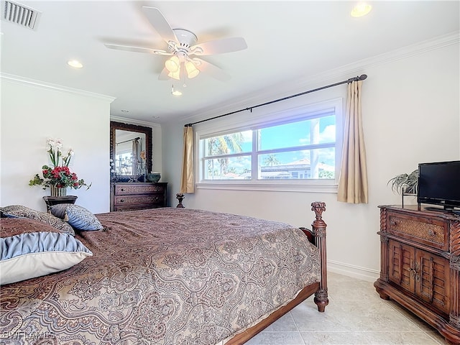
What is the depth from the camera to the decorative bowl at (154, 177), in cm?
534.8
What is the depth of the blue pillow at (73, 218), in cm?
171.3
